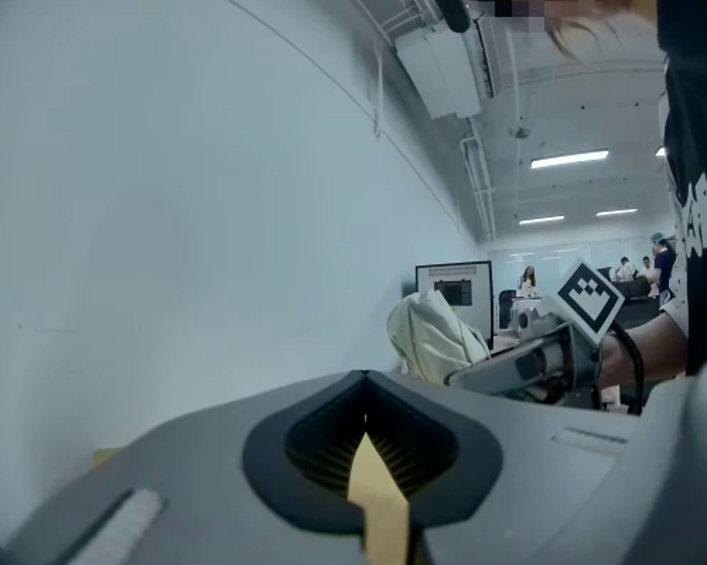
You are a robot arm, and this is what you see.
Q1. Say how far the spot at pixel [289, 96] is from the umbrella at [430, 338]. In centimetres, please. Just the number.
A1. 92.5

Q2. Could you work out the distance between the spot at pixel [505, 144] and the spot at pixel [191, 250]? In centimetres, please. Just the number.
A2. 441.2

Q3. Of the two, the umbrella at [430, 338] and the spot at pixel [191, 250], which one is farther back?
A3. spot at pixel [191, 250]

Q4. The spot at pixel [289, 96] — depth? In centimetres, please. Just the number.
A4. 62.5

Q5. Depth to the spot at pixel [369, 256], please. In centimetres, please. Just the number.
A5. 101.8

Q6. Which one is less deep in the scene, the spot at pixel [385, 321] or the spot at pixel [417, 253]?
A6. spot at pixel [385, 321]

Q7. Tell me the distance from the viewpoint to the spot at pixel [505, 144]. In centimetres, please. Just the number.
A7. 273.4

